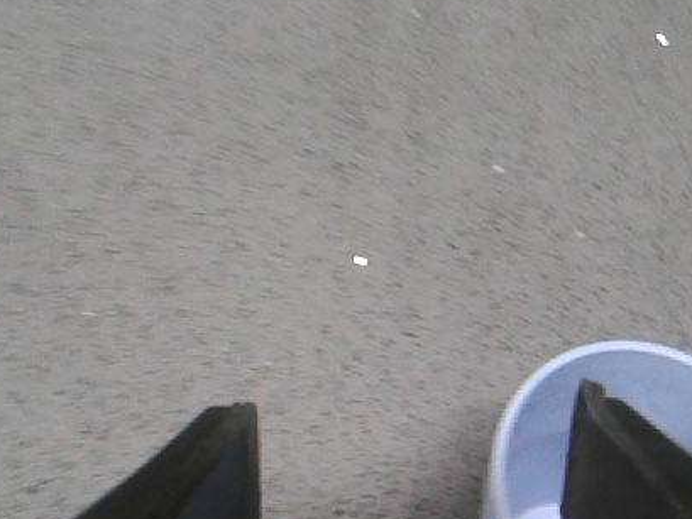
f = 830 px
Prompt: depth of the spot at pixel (638, 369)
Give it in mm. A rough figure will do.
Response: roughly 226 mm

Prompt: The spot at pixel (164, 320) is less than 200 mm from camera, true?
Response: no

Prompt: What depth would a depth sensor at the camera report for the spot at pixel (603, 318) in mm? A rough figure will do.
Response: roughly 345 mm

Prompt: Find how much deeper the spot at pixel (168, 171) is than the spot at pixel (93, 394) in this image. Give it in mm. A rough figure will do.
Response: roughly 59 mm

Prompt: what depth is the spot at pixel (447, 190) at
Give it in mm. A rough figure will do.
Response: roughly 384 mm

